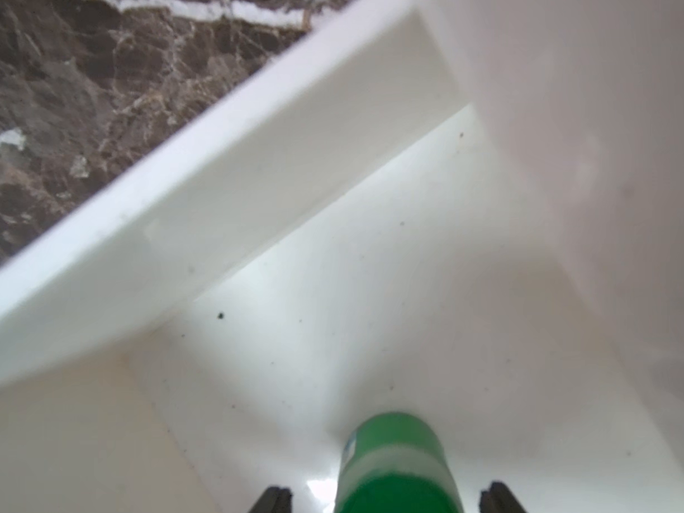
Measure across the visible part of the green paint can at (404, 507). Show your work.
Actual span: about 2.9 cm
Edge pixels: (333, 507), (462, 507)
Span in pixels = 462 - 333 = 129 px
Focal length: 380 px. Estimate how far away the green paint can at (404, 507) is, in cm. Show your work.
Distance from the camera = focal length * actual span / span in pixels = 380 * 2.9 / 129 = 8.5 cm
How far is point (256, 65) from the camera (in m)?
0.125
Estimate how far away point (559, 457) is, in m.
0.126
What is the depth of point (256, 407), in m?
0.126
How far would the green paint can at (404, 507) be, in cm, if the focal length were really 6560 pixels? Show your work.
Distance from the camera = focal length * actual span / span in pixels = 6560 * 2.9 / 129 = 147.5 cm
